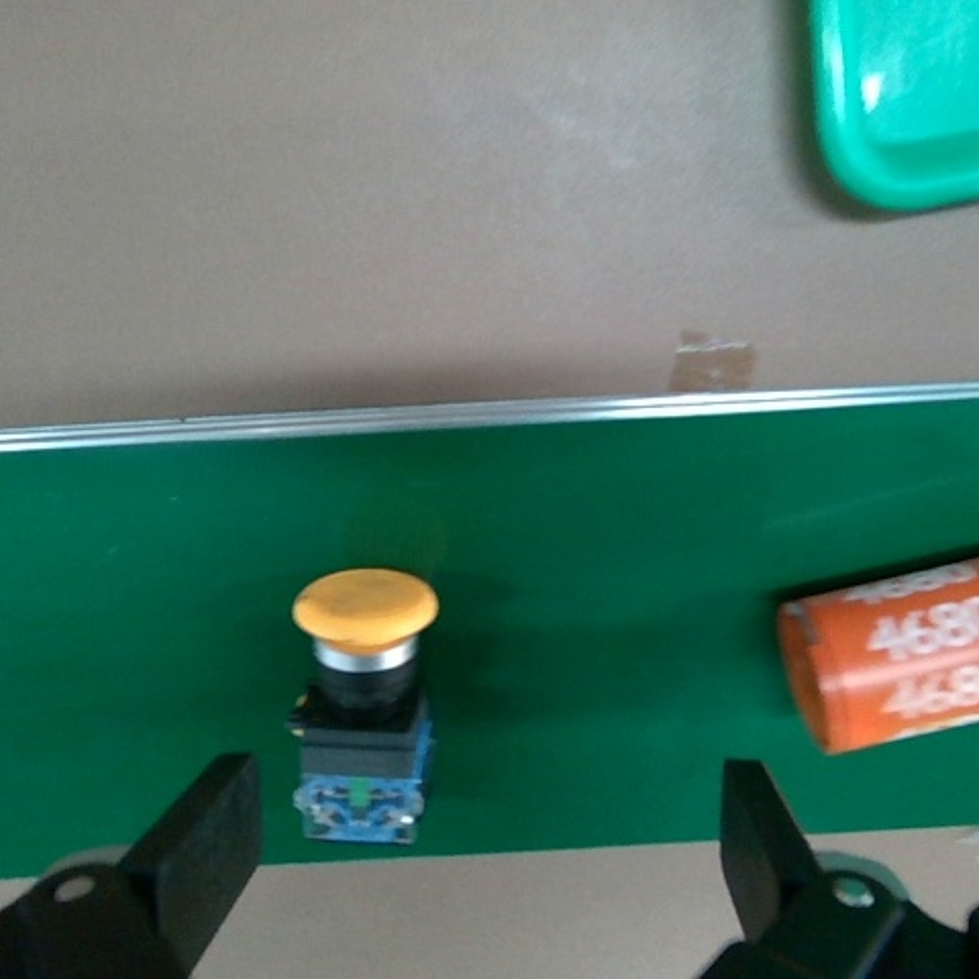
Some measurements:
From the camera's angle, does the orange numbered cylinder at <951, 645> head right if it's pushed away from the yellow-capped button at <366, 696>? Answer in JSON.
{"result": "yes"}

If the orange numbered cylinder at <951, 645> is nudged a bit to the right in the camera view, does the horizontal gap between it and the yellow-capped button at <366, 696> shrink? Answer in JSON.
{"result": "no"}

